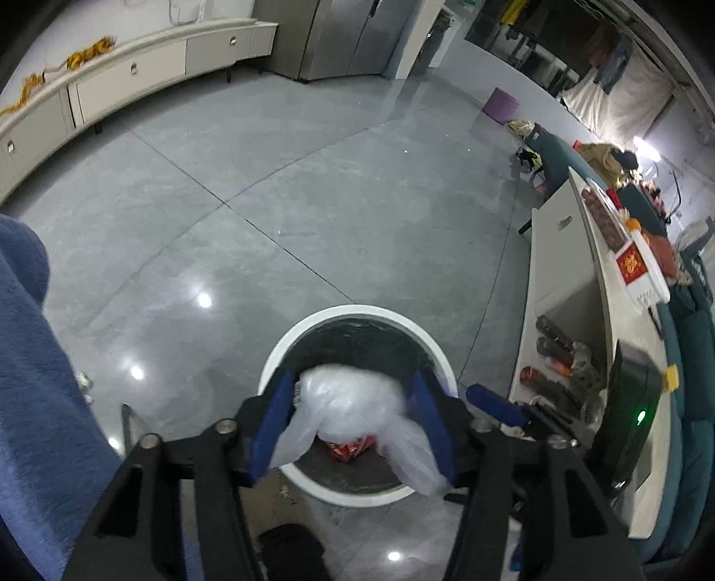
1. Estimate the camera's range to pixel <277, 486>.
Roughly 0.375 metres.
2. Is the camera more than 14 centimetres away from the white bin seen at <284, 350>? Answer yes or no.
Yes.
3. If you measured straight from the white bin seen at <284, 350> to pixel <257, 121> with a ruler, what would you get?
Roughly 1.071 metres.
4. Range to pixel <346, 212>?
Roughly 0.791 metres.
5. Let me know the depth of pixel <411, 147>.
Roughly 1.135 metres.
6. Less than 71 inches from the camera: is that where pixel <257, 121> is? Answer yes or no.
Yes.
